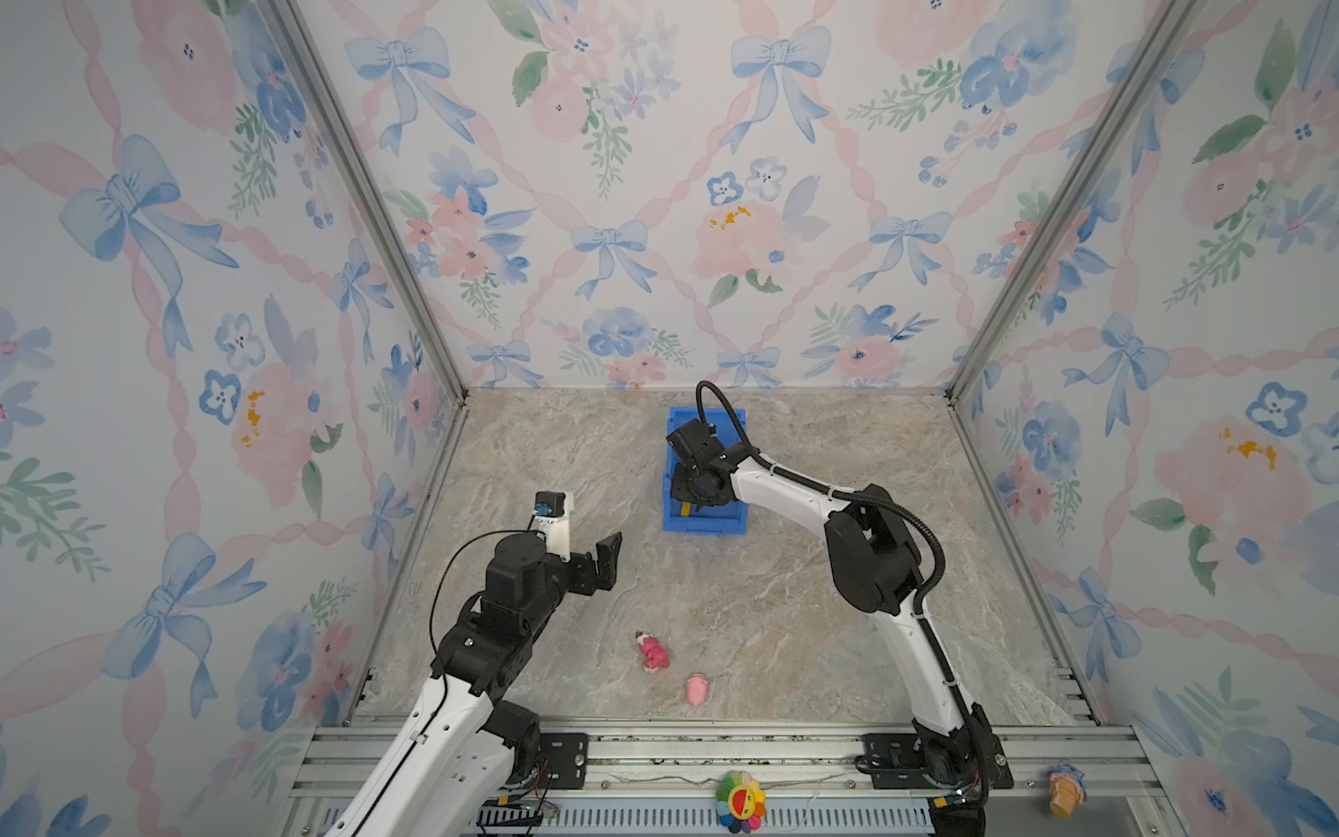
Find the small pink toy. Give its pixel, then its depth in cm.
(697, 688), 80.5 cm
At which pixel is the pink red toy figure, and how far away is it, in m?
(655, 658), 0.819 m
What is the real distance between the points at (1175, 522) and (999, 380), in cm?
47.2
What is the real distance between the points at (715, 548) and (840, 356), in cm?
54.2
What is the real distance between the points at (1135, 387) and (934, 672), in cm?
53.8
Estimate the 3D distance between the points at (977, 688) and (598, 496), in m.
0.727
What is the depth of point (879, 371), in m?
1.222
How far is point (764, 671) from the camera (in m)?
0.840
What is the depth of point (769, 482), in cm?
69.2
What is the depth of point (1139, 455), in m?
0.768
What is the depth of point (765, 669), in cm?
84.1
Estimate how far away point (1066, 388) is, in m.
0.920
